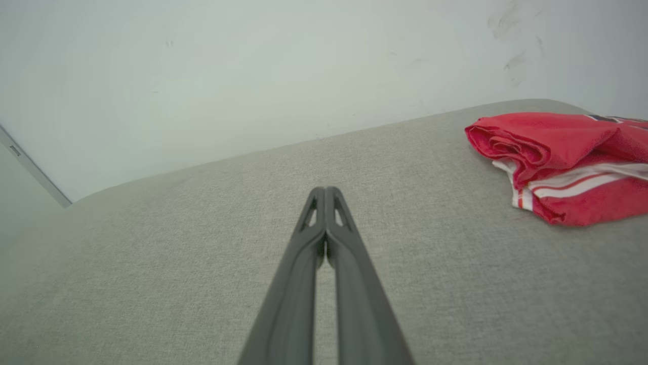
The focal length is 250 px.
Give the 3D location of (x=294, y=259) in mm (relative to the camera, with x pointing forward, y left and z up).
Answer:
(68, 7, -22)

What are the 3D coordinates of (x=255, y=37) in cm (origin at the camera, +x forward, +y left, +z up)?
(55.3, 14.8, 31.9)

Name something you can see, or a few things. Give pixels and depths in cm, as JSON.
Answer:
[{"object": "garment", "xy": [562, 157], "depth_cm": 19.7}]

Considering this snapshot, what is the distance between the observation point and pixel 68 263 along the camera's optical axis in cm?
33.1

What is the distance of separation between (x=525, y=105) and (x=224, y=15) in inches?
24.29

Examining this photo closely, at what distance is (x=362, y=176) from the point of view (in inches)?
12.41

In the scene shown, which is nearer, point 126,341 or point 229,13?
point 126,341

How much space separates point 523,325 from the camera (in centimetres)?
15.2

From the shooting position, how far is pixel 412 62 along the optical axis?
0.549 metres

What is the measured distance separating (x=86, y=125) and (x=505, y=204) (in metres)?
1.028

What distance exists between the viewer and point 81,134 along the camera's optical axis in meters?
0.738

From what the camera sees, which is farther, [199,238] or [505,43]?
[505,43]

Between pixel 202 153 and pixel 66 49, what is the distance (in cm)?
42.2

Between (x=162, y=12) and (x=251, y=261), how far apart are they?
2.029 ft

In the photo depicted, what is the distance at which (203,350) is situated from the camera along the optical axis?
0.191m

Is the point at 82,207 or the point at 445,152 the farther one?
the point at 82,207

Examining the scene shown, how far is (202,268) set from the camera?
255 millimetres

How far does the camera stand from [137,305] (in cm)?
23.9
